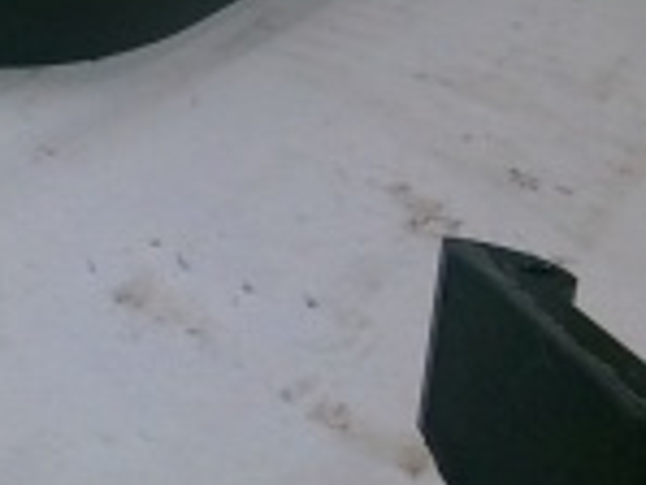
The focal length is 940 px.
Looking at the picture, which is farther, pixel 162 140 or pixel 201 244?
pixel 162 140

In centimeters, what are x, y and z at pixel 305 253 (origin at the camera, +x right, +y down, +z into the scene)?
(-0.5, 0.3, 22.2)

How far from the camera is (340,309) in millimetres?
209

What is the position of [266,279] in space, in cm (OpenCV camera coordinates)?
(-1.3, 0.8, 21.4)

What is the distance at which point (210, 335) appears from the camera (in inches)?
7.79

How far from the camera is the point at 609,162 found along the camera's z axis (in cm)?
26.5

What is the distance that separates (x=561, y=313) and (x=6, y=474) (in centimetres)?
11.0

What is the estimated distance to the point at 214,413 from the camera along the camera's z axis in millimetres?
183

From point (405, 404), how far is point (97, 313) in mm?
66

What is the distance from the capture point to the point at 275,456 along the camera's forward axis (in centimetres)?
17.7

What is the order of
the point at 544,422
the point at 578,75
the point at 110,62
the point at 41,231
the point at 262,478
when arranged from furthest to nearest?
1. the point at 578,75
2. the point at 110,62
3. the point at 41,231
4. the point at 262,478
5. the point at 544,422

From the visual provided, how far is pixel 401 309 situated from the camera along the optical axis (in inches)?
8.35

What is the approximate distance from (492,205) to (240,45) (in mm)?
97

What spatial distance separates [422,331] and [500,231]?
41mm

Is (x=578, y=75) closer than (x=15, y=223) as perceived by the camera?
No

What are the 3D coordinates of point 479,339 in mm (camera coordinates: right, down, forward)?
(16, 10, 105)

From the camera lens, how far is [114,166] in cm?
24.0

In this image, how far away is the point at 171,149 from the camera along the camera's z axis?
0.25 metres

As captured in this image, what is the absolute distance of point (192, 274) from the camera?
0.21 m

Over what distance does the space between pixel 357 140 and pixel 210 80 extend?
4.8cm

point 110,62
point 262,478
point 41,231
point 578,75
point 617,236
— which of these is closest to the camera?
point 262,478

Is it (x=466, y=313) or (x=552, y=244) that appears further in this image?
(x=552, y=244)
